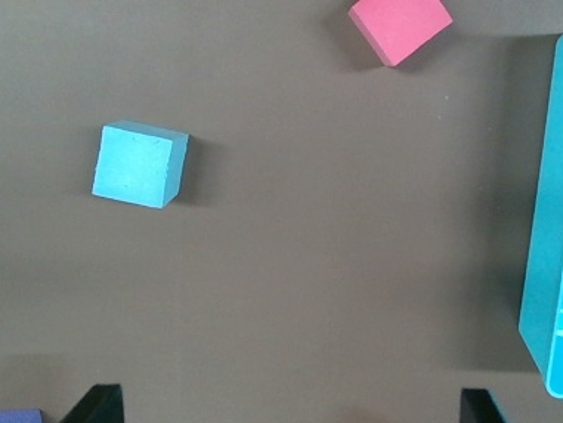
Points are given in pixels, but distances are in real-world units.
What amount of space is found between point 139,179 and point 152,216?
80mm

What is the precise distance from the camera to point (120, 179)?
1.616ft

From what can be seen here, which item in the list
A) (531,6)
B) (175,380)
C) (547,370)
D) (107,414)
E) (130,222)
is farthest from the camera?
(175,380)

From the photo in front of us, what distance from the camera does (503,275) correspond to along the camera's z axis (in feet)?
1.82

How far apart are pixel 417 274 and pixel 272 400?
0.20 meters

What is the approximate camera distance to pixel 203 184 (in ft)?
1.81

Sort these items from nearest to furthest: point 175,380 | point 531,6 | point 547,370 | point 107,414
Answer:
point 107,414, point 547,370, point 531,6, point 175,380

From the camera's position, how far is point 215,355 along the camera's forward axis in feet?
1.95

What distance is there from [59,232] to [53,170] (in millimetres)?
61

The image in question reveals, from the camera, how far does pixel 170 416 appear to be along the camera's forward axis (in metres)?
0.61

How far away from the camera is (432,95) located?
51.8 cm

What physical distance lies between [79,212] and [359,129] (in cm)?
28.0

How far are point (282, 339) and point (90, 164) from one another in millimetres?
252

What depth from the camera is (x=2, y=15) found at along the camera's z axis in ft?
1.74

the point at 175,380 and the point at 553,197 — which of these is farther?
the point at 175,380

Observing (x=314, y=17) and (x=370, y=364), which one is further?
(x=370, y=364)

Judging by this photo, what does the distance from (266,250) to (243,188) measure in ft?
0.21

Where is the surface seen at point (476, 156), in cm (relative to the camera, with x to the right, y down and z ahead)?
(18.6, -5.3, 52.8)

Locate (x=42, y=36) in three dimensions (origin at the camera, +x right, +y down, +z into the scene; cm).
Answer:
(-21.5, -15.8, 53.0)

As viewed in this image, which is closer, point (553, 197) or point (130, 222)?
point (553, 197)

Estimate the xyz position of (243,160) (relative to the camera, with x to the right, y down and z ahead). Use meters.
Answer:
(-0.035, -0.048, 0.545)

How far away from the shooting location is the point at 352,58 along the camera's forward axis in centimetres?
51.5

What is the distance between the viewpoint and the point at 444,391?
0.59 meters
